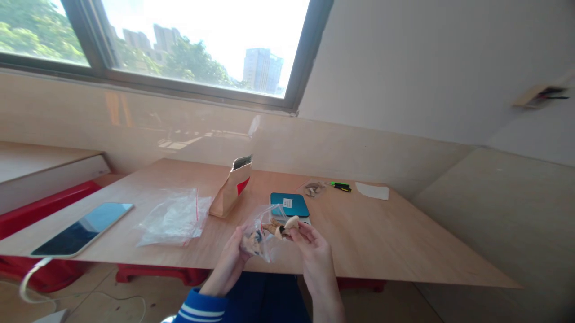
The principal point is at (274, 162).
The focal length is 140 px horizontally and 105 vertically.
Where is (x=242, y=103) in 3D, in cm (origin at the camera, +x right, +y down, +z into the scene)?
(-13.2, -31.9, 58.5)

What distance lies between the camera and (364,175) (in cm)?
74.3

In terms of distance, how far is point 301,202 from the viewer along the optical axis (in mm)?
523

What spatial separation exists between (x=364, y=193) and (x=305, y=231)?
53.9cm

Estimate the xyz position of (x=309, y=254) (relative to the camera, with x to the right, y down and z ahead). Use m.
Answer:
(0.057, 0.204, 0.238)

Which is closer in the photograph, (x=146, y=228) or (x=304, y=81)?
(x=146, y=228)

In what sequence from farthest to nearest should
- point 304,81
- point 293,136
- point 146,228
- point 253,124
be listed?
1. point 253,124
2. point 293,136
3. point 304,81
4. point 146,228

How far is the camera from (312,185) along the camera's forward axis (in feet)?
2.20

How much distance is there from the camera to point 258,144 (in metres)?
0.78

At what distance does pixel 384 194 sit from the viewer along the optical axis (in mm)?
694

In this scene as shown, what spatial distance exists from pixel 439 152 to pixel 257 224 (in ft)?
3.14

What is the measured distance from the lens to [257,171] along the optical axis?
0.77 meters

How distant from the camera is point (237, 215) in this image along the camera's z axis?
456mm

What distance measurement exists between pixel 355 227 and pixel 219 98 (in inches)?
31.79

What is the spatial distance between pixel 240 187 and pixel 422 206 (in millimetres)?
1079

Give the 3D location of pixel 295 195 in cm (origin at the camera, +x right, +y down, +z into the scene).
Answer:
(8.1, 17.2, 56.0)

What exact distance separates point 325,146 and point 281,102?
12.76 inches

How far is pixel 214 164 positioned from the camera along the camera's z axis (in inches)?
30.32

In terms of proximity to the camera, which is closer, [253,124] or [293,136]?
[293,136]

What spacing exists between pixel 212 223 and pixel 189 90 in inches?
25.27

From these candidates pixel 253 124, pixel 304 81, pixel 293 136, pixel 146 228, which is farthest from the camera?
pixel 253 124

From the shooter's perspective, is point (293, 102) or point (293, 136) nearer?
point (293, 102)

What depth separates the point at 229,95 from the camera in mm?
567
